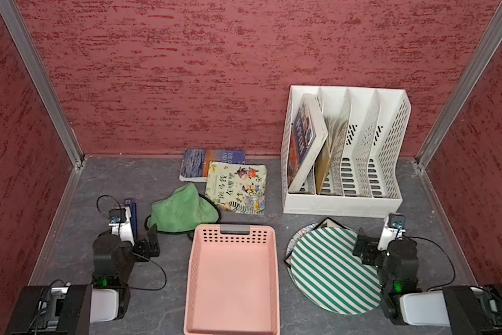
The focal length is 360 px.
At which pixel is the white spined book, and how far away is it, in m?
(309, 135), 0.955 m
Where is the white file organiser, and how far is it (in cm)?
(343, 151), 105.2 cm
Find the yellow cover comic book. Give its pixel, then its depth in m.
(330, 154), 0.922 m
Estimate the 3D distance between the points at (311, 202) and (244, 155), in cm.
30.7
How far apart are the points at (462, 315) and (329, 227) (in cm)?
54.7
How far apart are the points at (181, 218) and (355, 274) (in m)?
0.494
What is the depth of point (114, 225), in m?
0.808
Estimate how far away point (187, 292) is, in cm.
84.2
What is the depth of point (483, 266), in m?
0.981
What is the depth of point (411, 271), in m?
0.723
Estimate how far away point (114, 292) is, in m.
0.683
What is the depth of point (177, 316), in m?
0.892
